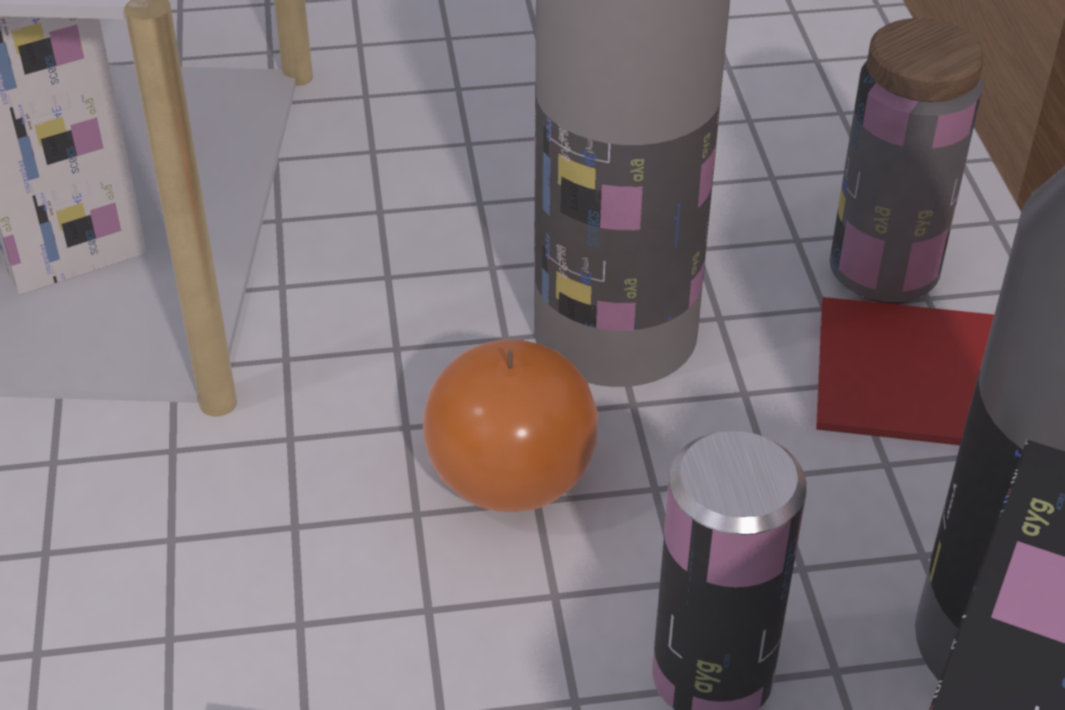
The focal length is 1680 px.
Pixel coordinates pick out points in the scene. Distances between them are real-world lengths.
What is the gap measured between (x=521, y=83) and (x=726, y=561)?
50.1 cm

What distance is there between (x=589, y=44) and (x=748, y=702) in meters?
0.291

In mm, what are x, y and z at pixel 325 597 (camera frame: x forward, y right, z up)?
(773, -95, -111)

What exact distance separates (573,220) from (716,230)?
7.11 inches

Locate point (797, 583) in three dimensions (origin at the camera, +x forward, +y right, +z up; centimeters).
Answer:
(77.9, 12.3, -10.6)

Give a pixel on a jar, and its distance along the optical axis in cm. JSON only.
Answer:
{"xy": [906, 158], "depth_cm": 84.6}

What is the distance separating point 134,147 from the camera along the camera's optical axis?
3.313ft

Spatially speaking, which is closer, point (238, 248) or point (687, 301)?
point (687, 301)

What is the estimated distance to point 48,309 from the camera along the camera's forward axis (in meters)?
0.905

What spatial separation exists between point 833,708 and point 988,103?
1.692 meters

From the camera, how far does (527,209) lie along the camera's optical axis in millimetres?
978

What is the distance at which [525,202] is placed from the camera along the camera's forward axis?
0.983m

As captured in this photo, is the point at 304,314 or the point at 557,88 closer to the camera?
the point at 557,88

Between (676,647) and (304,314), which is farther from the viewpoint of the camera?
(304,314)

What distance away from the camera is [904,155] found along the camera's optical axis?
845mm

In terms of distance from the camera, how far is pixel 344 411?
85.9 cm

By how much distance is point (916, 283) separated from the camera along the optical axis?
0.905 metres

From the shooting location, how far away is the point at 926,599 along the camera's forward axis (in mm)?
737
